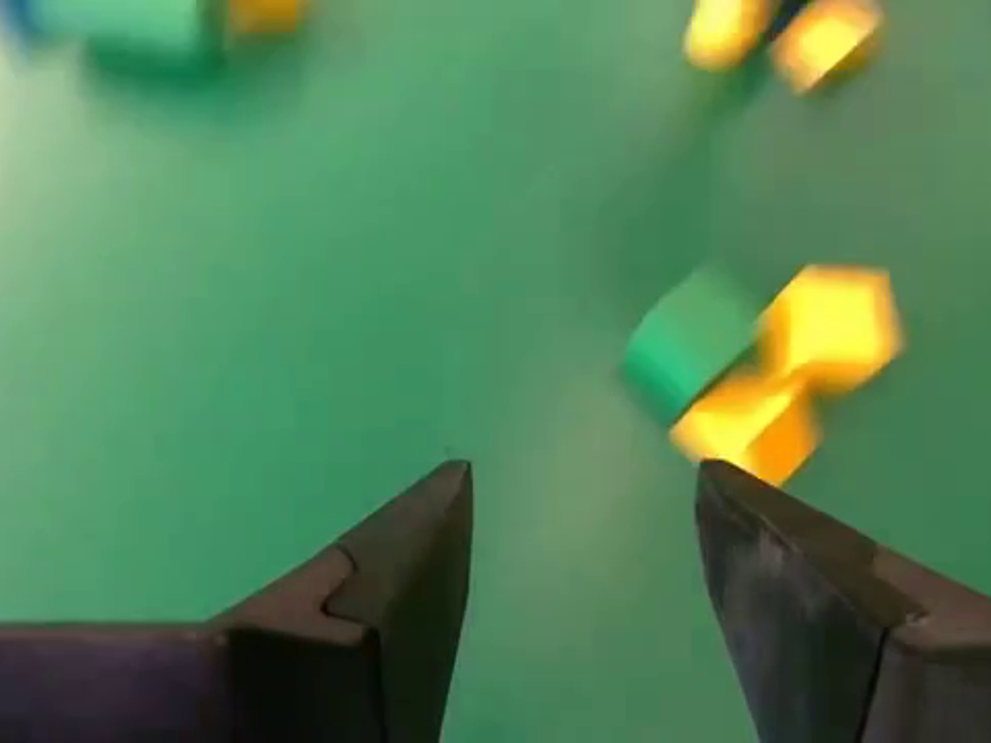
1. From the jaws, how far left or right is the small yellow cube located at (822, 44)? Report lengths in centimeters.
12.3 cm right, more or less.
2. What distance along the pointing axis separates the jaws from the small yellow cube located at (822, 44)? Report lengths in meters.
0.244 m.
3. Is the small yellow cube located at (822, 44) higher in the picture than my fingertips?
Yes.
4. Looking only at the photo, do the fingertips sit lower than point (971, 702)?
No.
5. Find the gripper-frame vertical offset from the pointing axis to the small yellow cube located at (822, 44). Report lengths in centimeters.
You'd move 9.6 cm up.
